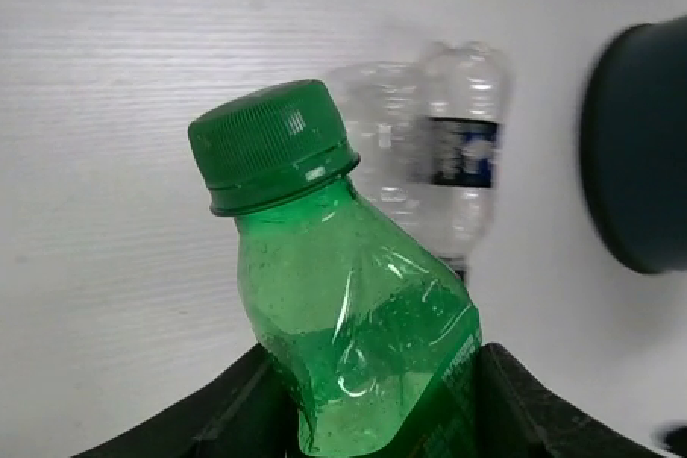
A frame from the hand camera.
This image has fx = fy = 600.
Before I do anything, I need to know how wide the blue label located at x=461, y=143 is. 0.039 metres
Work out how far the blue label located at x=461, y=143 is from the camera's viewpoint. Looks like 0.355 metres.
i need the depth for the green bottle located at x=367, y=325 Somewhere near 0.120 metres.
